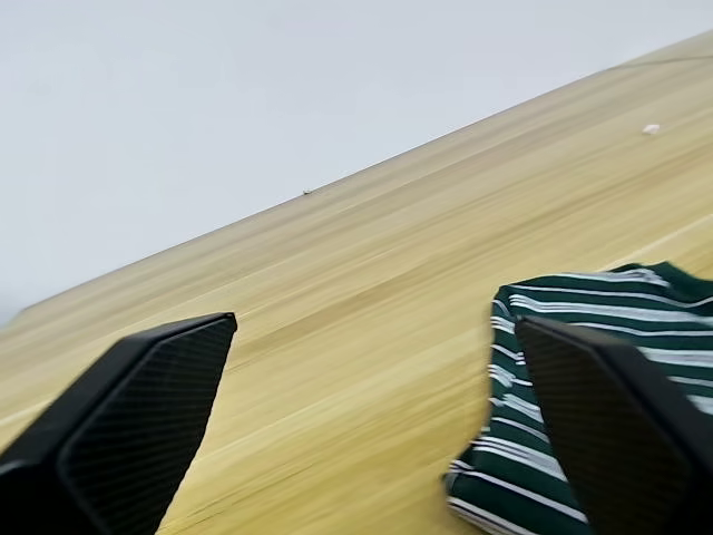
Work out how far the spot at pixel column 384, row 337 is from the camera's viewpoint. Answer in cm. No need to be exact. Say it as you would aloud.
twenty-nine centimetres
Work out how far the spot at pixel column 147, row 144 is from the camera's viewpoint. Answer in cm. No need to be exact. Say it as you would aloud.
sixty-one centimetres
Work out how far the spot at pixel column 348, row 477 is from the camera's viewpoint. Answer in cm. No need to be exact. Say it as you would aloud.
twenty centimetres
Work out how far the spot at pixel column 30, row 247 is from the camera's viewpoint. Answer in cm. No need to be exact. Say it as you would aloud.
sixty-five centimetres
